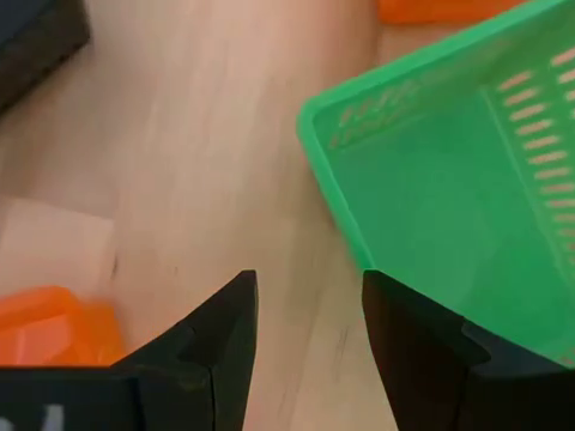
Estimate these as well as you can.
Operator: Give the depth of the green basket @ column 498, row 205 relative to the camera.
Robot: The green basket @ column 498, row 205 sits about 0.179 meters away.
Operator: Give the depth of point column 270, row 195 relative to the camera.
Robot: Point column 270, row 195 sits about 0.166 meters away.
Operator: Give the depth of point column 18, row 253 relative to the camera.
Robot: Point column 18, row 253 sits about 0.151 meters away.
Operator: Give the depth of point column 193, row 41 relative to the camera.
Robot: Point column 193, row 41 sits about 0.161 meters away.
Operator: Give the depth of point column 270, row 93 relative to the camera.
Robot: Point column 270, row 93 sits about 0.165 meters away.
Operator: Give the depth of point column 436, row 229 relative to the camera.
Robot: Point column 436, row 229 sits about 0.176 meters away.
